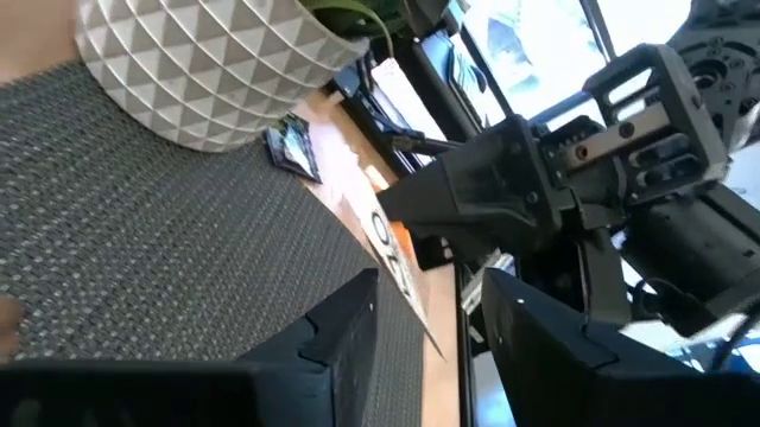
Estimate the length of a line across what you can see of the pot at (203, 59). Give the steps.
Physical size ≈ 14.0 cm
Edges: (94, 75), (331, 75)
Apparent size = 331 − 94 = 237 px
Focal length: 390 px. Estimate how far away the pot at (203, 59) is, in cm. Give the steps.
Depth = focal length × physical size / apparent size = 390 × 14.0 / 237 = 23.0 cm
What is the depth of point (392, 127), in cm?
53.8
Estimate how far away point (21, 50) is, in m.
0.203
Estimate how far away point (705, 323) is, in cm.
19.6
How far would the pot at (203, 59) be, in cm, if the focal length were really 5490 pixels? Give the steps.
Depth = focal length × physical size / apparent size = 5490 × 14.0 / 237 = 324.3 cm
